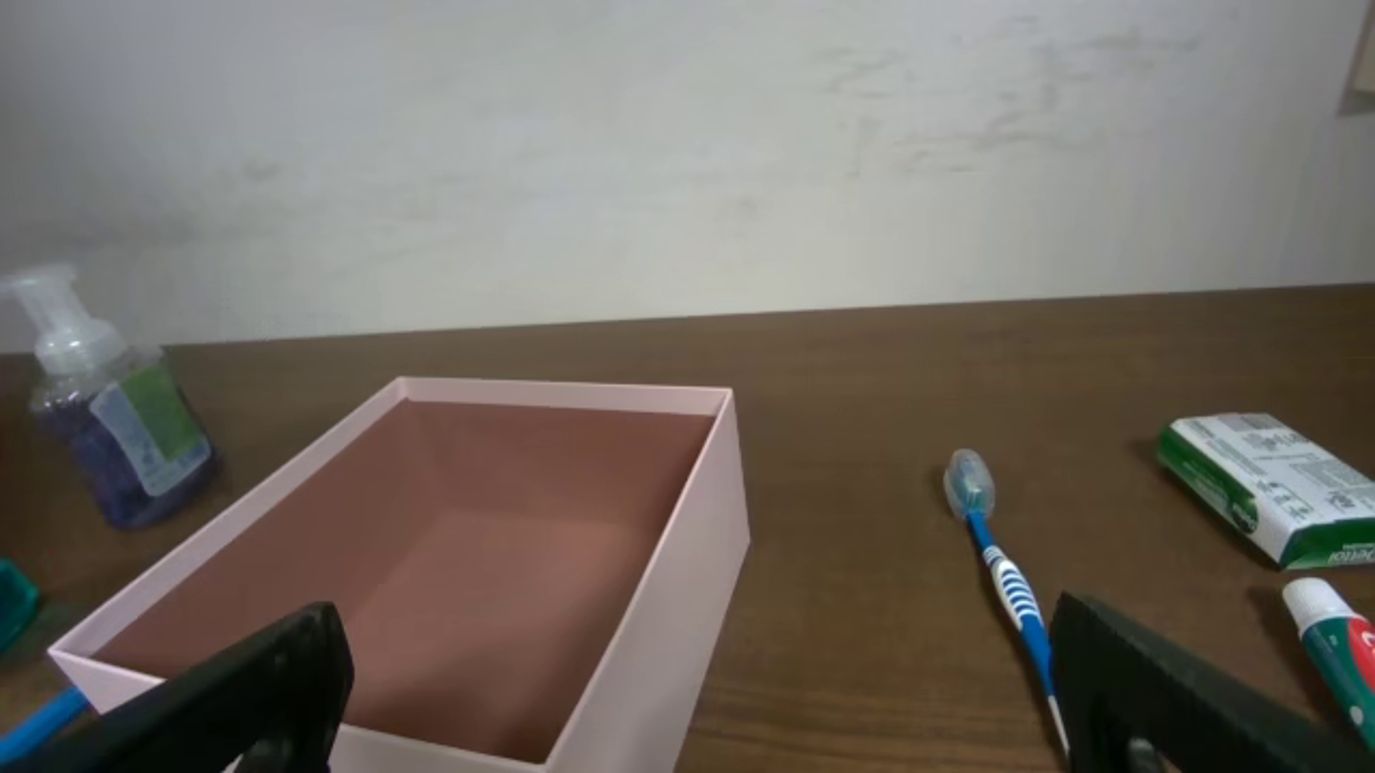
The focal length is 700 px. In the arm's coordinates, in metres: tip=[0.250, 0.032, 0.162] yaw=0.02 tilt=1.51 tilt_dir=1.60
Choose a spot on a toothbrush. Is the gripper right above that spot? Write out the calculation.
Toothbrush: at (967, 473)
Spot straight below the gripper: below the picture
Offset right in the picture ≈ 0.129 m
Offset up in the picture ≈ 0.227 m
Picture right, in the arm's axes = (cos(yaw), sin(yaw)) = (cos(0.02), sin(0.02)) = (1.000, 0.020)
Picture up, in the arm's axes = (-sin(yaw), cos(yaw)) = (-0.020, 1.000)
Move = offset right × picture right + offset up × picture up = 0.129 × (1.000, 0.020) + 0.227 × (-0.020, 1.000) = (0.124, 0.230) m
New position = tip + move = (0.250, 0.032) + (0.124, 0.230) = (0.374, 0.262) m
Length of the move = √(0.124² + 0.230²) = 0.261 m
Lined up (within 0.02 m)? 0.261 ≥ 0.02, so no
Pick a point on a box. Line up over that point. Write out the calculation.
Box: at (1281, 490)
Spot straight below the gripper: below the picture
Offset right in the picture ≈ 0.250 m
Offset up in the picture ≈ 0.182 m
Picture right, in the arm's axes = (cos(yaw), sin(yaw)) = (cos(0.02), sin(0.02)) = (1.000, 0.020)
Picture up, in the arm's axes = (-sin(yaw), cos(yaw)) = (-0.020, 1.000)
Move = offset right × picture right + offset up × picture up = 0.250 × (1.000, 0.020) + 0.182 × (-0.020, 1.000) = (0.246, 0.187) m
New position = tip + move = (0.250, 0.032) + (0.246, 0.187) = (0.496, 0.219) m
Length of the move = √(0.246² + 0.187²) = 0.309 m
Lined up before moving (within 0.02 m)? 0.309 ≥ 0.02, so no
